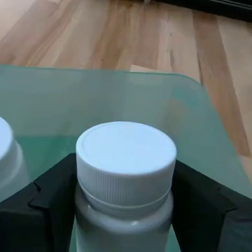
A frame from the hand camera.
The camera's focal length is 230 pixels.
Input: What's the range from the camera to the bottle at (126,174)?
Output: The distance from the camera to the bottle at (126,174) is 6.9 centimeters.
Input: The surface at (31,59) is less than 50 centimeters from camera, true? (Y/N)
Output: Y
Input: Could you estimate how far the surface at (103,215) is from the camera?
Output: Along the camera's viewing axis, the surface at (103,215) is 7.6 centimeters out.
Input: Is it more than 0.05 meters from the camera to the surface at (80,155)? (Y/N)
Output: Y
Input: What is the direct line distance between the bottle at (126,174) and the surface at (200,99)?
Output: As the crow flies, the bottle at (126,174) to the surface at (200,99) is 22.3 centimeters.
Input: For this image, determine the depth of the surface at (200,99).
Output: In camera coordinates, the surface at (200,99) has a depth of 27.1 centimeters.
